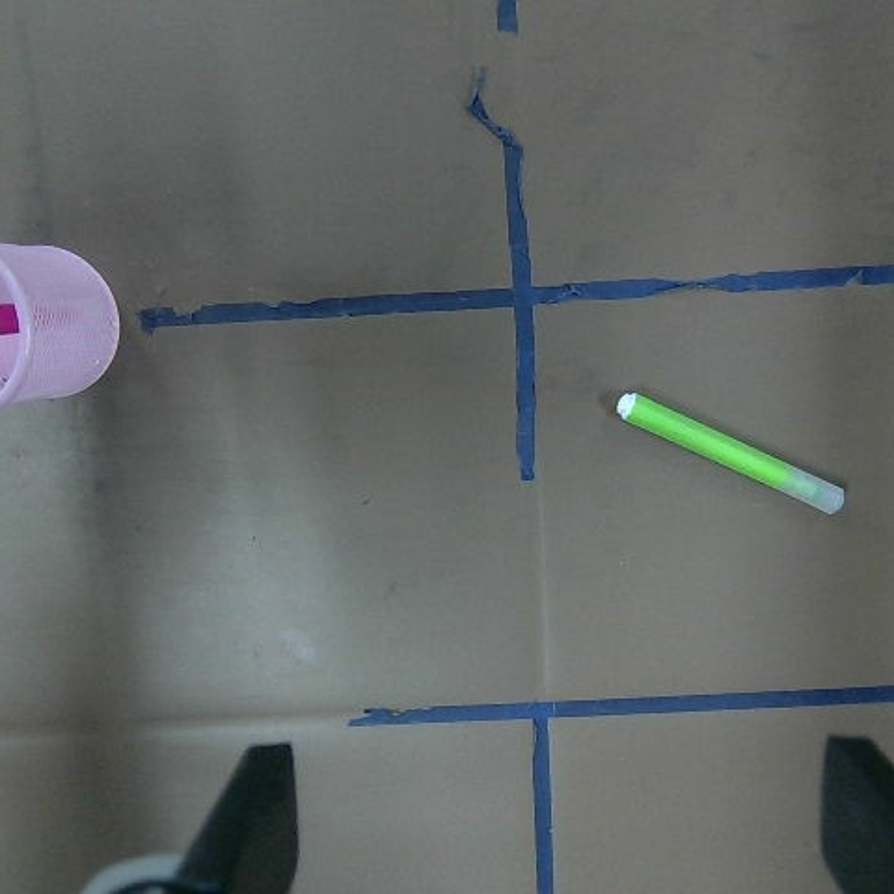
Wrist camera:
Along the hand's own axes, what displacement gets it to the green pen located at <641, 410>? Measure in m.
right: 0.069 m, up: 0.050 m and forward: 0.309 m
